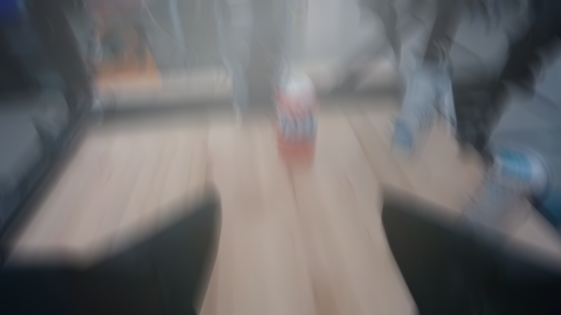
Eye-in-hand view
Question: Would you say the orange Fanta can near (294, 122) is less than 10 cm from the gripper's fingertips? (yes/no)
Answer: no

